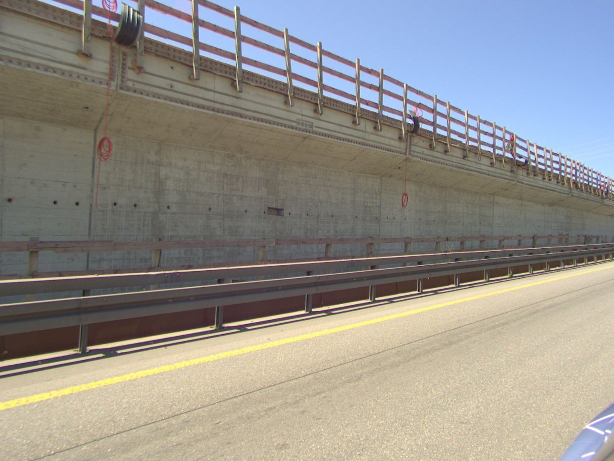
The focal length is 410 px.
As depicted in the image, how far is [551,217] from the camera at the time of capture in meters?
28.8

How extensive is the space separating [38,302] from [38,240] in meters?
1.09

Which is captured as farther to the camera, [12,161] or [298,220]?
[298,220]

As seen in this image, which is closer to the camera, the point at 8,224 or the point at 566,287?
the point at 8,224

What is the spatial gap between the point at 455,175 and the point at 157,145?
42.6ft

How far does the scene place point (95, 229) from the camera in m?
7.98

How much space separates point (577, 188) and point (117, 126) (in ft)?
99.5

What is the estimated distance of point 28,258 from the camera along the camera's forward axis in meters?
7.13

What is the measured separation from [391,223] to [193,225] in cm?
823

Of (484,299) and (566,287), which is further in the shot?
(566,287)

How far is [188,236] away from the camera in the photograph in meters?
9.51

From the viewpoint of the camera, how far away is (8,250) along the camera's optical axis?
569 cm

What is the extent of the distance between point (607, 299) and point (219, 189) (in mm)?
8970

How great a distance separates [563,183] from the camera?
1064 inches

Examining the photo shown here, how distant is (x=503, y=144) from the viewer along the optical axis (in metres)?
19.9

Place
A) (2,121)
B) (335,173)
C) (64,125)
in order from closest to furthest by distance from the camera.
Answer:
(2,121)
(64,125)
(335,173)

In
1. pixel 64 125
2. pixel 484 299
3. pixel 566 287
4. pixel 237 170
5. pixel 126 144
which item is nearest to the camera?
pixel 64 125

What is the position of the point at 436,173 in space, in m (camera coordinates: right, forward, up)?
(5.07, 16.76, 2.17)

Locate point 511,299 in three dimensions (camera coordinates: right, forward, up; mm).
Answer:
(4329, 9235, -1413)

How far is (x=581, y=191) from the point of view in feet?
99.1

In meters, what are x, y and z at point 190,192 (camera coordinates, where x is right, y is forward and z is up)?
(-2.77, 9.54, 0.88)

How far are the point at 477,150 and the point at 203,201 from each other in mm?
13000

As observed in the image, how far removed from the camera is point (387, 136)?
13.5m
